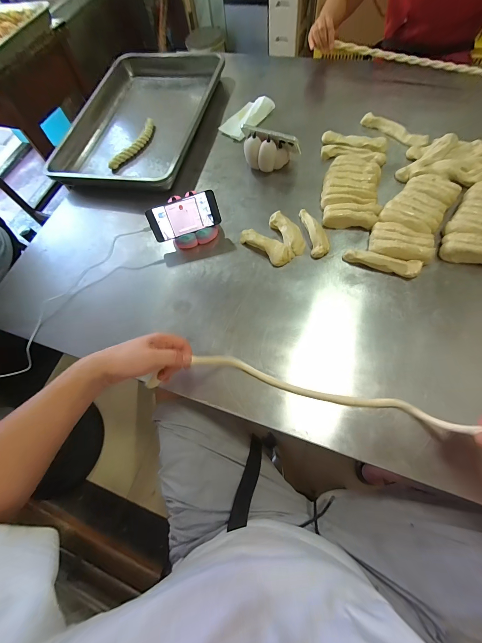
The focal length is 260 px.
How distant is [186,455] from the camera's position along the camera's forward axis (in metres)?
0.514

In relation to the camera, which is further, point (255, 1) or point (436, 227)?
point (255, 1)

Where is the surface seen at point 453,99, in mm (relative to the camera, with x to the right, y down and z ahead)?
(634, -660, 763)

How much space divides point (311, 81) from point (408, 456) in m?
1.201

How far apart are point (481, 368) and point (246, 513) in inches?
19.59

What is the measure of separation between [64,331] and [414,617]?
0.809 m

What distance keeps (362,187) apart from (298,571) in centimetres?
72.9

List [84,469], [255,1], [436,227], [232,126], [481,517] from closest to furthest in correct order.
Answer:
[481,517]
[436,227]
[232,126]
[84,469]
[255,1]

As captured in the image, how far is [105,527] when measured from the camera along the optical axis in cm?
105.4

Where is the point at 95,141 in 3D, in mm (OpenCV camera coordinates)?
(-483, -598, 851)

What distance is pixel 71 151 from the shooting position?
31.95 inches

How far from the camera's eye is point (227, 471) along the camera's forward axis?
50.2 cm

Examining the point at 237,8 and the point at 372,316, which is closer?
the point at 372,316

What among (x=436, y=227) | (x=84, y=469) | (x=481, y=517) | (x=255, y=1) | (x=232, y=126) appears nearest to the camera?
(x=481, y=517)

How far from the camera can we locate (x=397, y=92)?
826 millimetres

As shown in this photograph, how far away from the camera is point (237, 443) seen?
0.548m

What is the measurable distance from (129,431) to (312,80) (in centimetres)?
160.3

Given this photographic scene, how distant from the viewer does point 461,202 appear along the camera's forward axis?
0.559 metres

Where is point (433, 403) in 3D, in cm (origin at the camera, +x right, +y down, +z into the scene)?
(33.2, 14.1, 44.3)

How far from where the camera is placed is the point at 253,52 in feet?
5.835

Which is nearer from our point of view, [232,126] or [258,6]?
[232,126]

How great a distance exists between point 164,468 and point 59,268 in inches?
22.75

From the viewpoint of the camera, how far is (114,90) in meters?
0.936
